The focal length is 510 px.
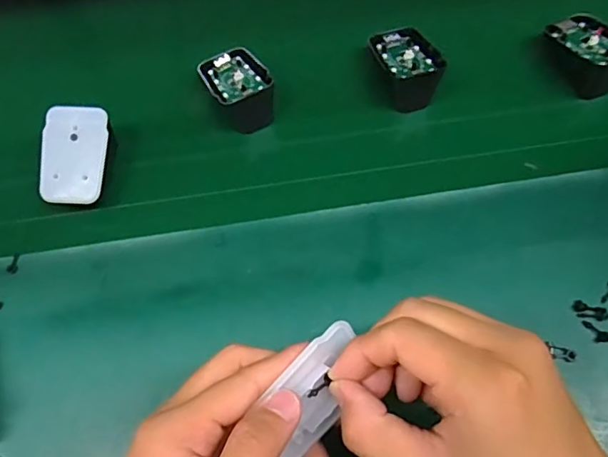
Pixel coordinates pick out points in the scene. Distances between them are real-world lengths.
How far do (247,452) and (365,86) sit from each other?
318mm

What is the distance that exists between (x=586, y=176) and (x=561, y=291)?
0.093 m

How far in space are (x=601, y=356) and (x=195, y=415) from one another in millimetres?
251

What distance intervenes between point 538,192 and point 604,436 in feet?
0.528

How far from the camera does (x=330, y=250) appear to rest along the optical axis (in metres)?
0.348

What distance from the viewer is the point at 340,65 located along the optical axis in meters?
0.444

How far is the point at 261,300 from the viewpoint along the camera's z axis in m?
0.335

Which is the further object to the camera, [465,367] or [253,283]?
[253,283]

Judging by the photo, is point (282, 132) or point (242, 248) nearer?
point (242, 248)

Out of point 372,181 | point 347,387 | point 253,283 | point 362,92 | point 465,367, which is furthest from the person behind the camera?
point 362,92

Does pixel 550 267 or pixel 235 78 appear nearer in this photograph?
pixel 550 267

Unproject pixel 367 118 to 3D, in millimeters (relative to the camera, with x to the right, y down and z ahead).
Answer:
(51, -89, 416)

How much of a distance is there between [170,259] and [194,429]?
0.534 ft

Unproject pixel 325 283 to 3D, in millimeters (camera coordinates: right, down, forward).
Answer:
(14, 36, 339)

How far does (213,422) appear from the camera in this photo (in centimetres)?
21.3

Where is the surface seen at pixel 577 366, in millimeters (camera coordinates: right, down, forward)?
(168, 85, 313)

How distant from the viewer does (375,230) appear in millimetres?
353

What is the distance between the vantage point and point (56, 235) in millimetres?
367

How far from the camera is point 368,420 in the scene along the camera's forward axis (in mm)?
218

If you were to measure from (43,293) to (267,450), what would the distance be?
22.0 centimetres

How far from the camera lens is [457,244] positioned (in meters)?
0.348

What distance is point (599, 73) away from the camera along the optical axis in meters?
0.384

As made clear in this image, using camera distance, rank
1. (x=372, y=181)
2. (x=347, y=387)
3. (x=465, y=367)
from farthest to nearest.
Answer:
(x=372, y=181), (x=347, y=387), (x=465, y=367)
